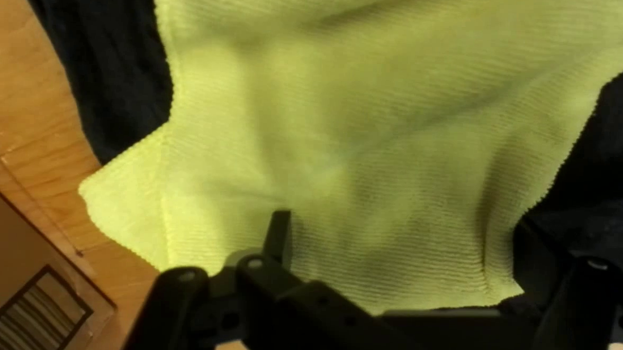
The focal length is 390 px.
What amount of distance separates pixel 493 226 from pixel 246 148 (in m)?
0.097

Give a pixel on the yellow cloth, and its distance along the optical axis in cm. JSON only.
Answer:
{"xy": [322, 165], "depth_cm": 15.0}

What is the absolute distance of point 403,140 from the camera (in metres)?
0.144

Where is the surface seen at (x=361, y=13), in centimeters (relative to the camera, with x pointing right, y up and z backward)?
(1.7, 5.3, -12.6)

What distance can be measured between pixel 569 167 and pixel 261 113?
0.403ft

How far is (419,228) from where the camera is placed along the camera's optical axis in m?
0.148

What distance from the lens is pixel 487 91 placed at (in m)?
0.127

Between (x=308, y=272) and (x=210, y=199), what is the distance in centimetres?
5.0

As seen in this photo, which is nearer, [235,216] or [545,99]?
[545,99]

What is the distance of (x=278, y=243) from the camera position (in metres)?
0.131

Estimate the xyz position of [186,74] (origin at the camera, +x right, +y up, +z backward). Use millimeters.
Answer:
(-44, 36, -139)

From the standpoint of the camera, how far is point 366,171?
0.489ft

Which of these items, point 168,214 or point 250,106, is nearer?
point 250,106

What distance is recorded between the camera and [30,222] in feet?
0.697

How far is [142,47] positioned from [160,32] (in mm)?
18

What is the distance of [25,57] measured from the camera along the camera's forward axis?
16.3 cm

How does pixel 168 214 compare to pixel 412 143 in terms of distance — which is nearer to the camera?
pixel 412 143

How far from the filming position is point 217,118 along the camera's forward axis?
14.3 cm
